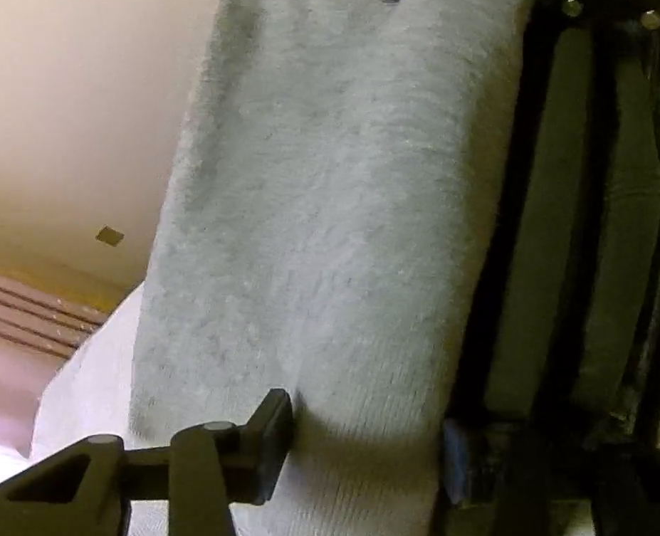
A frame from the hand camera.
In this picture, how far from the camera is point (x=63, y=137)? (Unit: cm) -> Depth: 122.4 cm.
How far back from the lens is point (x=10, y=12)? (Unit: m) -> Point (x=10, y=12) sits about 0.945 m away.
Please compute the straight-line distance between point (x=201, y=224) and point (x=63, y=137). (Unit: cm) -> Just about 126.8 cm.
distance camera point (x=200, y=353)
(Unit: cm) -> Maybe 17.5 cm.
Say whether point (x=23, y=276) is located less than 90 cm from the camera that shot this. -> no
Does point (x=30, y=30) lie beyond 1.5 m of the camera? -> no
